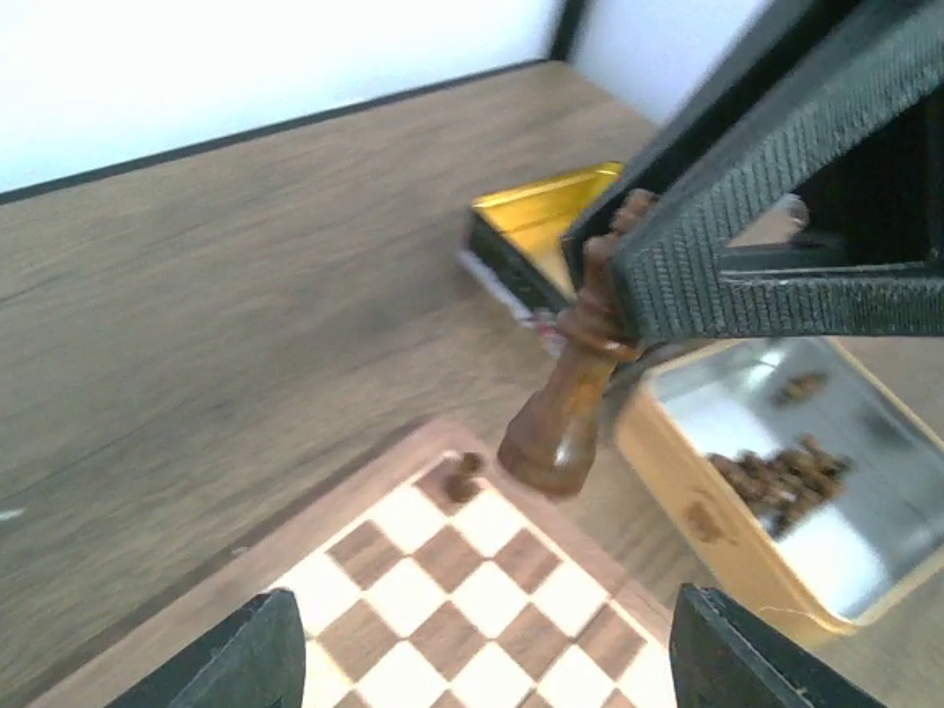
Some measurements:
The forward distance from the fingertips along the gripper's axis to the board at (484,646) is 0.16 m.
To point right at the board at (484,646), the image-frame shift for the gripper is down.
